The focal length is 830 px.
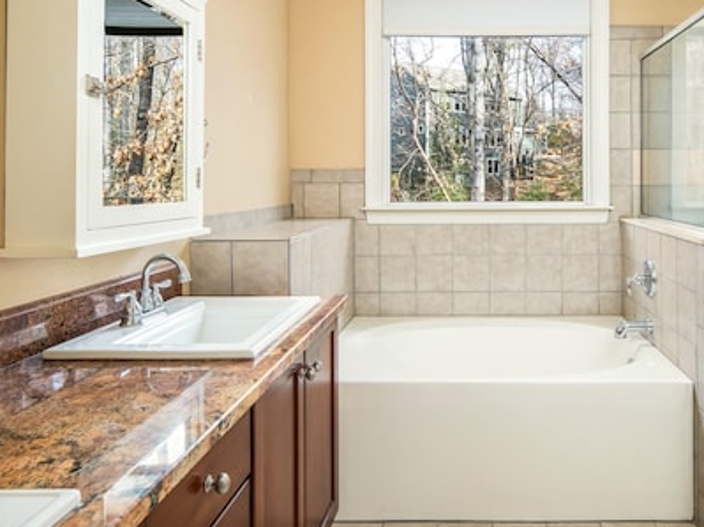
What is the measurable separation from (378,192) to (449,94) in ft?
2.06

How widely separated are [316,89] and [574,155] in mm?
1364

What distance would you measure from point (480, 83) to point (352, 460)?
2.17 m

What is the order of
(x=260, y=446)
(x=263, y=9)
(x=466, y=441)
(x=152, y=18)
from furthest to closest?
(x=263, y=9) → (x=466, y=441) → (x=152, y=18) → (x=260, y=446)

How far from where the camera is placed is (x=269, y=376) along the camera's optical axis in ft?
5.19

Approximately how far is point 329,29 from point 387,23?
0.97 ft

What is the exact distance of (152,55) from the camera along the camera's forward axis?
2048 millimetres

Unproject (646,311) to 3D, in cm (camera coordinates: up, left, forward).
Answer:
(-21, -130, 359)

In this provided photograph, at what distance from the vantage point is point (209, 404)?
1.35m

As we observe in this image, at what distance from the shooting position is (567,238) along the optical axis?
4.15 meters

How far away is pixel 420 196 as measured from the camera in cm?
432

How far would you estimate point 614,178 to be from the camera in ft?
13.5

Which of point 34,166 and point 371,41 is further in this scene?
point 371,41

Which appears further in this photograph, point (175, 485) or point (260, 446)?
point (260, 446)

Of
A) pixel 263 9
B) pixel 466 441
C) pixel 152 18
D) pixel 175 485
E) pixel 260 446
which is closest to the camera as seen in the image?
pixel 175 485

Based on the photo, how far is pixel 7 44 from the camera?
1684 millimetres

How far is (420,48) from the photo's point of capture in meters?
4.30

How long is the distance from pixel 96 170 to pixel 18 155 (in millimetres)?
147

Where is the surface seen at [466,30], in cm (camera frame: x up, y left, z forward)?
(117, -58, 420)

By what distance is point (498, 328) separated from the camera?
13.0 ft

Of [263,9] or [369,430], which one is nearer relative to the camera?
[369,430]

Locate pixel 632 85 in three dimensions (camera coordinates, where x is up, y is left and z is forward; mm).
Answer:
(886, -1395, 4082)

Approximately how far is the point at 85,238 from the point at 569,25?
3.12 metres
